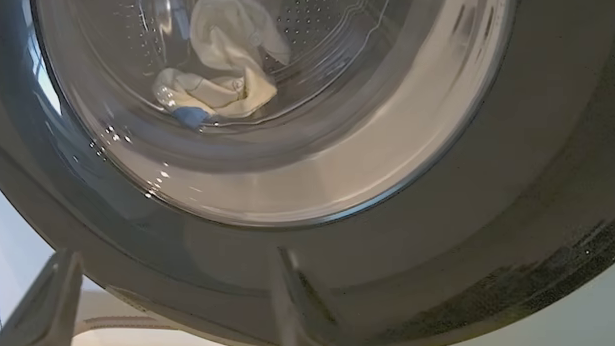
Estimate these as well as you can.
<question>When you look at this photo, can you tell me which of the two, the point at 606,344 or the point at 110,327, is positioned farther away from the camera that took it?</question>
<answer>the point at 606,344</answer>
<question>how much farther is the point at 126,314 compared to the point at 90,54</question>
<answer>0.138 m</answer>
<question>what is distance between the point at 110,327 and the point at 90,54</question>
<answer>0.281 m</answer>
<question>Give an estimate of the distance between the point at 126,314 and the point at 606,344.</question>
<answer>0.572 m</answer>
